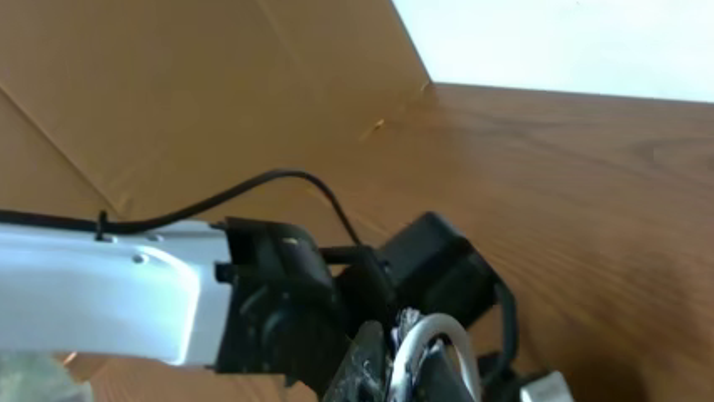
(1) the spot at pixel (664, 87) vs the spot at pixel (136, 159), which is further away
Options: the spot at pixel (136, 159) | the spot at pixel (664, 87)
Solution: the spot at pixel (136, 159)
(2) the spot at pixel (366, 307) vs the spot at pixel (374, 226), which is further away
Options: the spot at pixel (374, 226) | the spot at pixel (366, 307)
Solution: the spot at pixel (374, 226)
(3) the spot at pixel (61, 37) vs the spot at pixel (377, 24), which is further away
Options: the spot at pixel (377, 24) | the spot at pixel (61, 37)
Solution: the spot at pixel (377, 24)
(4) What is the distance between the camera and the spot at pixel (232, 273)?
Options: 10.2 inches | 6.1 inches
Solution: 10.2 inches
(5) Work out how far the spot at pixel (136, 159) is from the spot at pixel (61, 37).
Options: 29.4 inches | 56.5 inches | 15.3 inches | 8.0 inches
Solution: 8.0 inches
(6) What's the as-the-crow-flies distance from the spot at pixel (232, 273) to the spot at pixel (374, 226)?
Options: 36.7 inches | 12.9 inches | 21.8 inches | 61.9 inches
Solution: 21.8 inches
